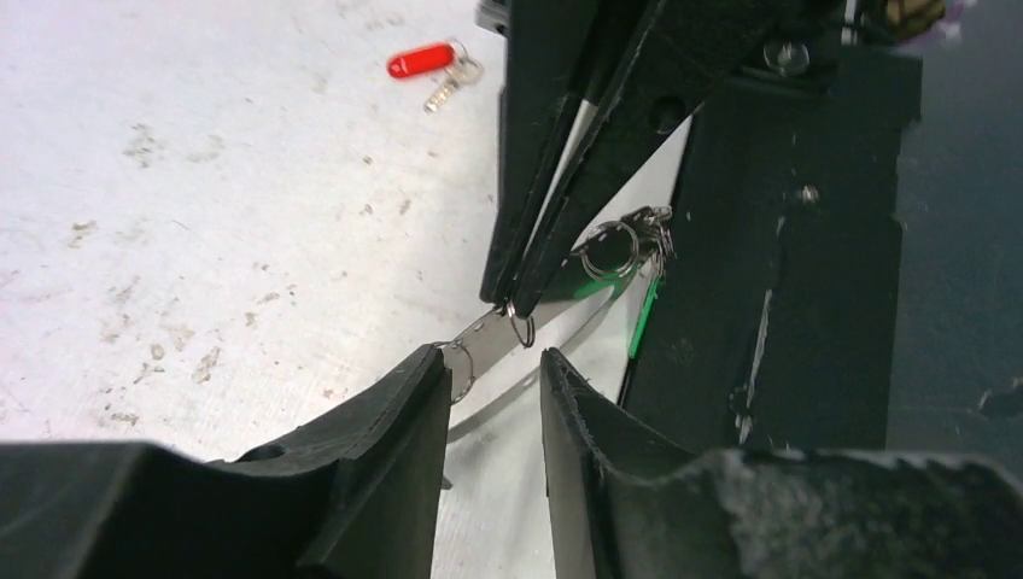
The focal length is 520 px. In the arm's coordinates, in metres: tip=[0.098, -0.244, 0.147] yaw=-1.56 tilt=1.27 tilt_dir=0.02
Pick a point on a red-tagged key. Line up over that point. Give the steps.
Red-tagged key: pixel (431, 57)
Where the gripper would land: (505, 425)
Error right in the image ≈ -0.056 m
Error up in the image ≈ 0.253 m
Image right, in the arm's axes = (cos(yaw), sin(yaw)) = (cos(-1.56), sin(-1.56)) = (0.011, -1.000)
Image up, in the arm's axes = (-sin(yaw), cos(yaw)) = (1.000, 0.011)
Move = error right × image right + error up × image up = -0.056 × (0.011, -1.000) + 0.253 × (1.000, 0.011) = (0.252, 0.059) m
Goal = tip + move = (0.098, -0.244) + (0.252, 0.059) = (0.350, -0.185) m
Distance to move = √(0.252² + 0.059²) = 0.259 m
Lined up to begin with (within 0.02 m)? 0.259 ≥ 0.02, so no
